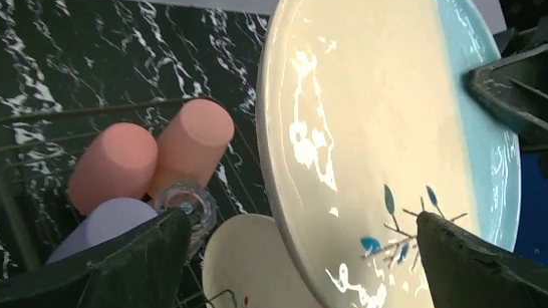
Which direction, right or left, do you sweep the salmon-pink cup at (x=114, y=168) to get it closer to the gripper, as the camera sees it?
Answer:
right
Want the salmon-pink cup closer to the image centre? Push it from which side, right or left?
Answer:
left
